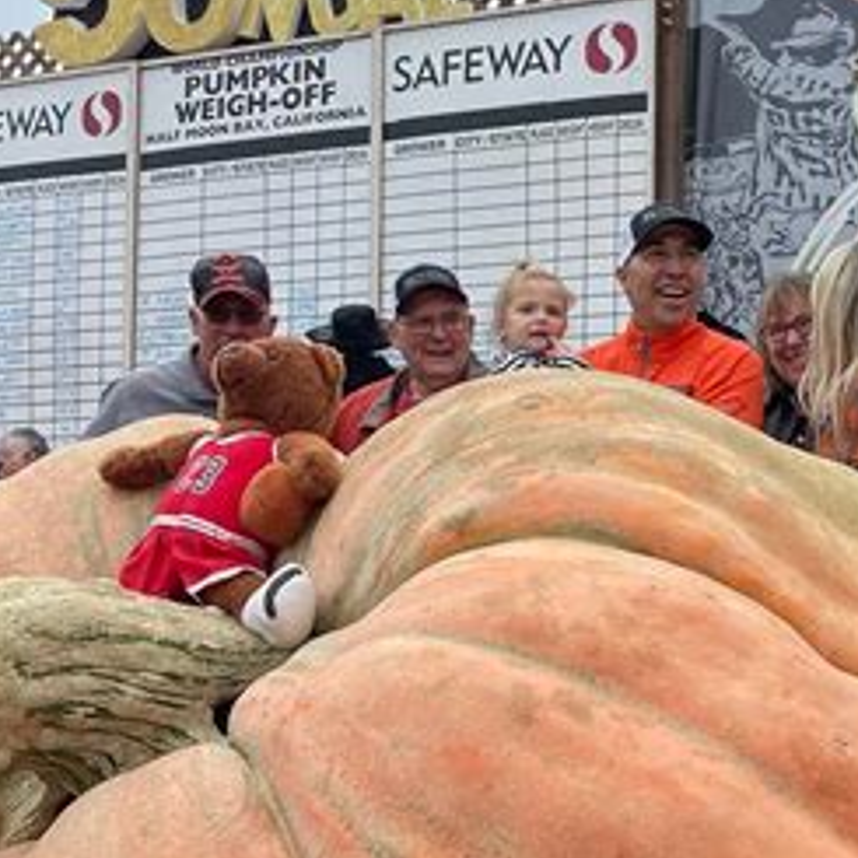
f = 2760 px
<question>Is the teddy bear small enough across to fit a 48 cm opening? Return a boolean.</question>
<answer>true</answer>
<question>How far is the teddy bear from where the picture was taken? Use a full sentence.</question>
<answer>The distance from the camera to the teddy bear comes out to 428 cm.</answer>
